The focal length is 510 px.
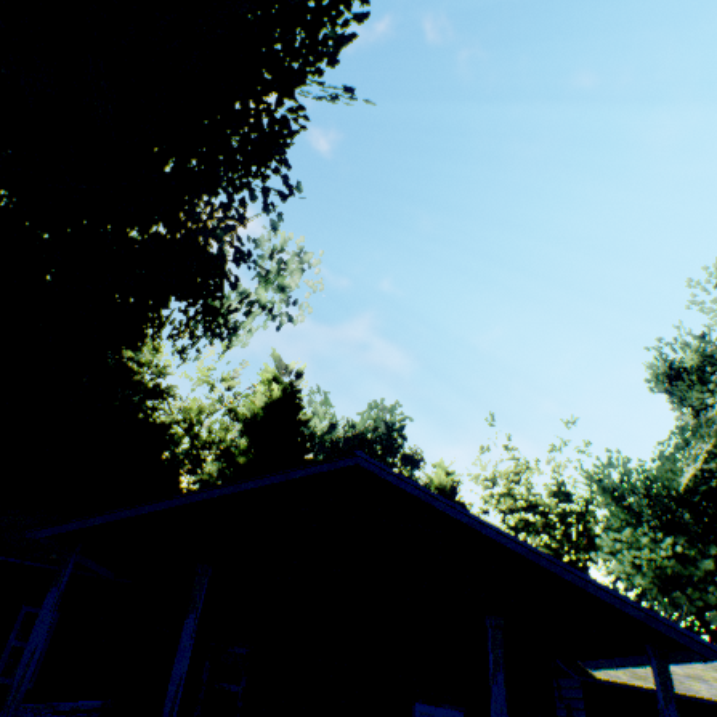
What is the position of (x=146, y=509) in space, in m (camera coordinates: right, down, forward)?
(-3.87, 2.68, 9.13)

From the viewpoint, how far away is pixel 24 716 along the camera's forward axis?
800cm

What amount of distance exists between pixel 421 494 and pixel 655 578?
32809mm

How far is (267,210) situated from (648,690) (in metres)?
17.2

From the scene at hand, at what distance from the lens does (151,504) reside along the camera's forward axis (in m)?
9.18

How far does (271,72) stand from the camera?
51.9 ft

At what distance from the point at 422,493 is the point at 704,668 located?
14.1 meters

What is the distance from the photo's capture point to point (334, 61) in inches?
588

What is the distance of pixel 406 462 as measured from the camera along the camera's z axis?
7567cm

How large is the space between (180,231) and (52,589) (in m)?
22.5

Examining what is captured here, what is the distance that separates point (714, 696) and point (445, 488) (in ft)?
143

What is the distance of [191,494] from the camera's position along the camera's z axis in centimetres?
931

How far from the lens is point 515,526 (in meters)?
53.8

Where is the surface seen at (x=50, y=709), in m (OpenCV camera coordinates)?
(-5.61, 6.27, 9.28)

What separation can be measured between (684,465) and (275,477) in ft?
101

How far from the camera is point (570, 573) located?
928cm

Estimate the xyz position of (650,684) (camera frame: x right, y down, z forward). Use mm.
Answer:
(7343, 8305, 15353)

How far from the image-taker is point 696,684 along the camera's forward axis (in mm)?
16153
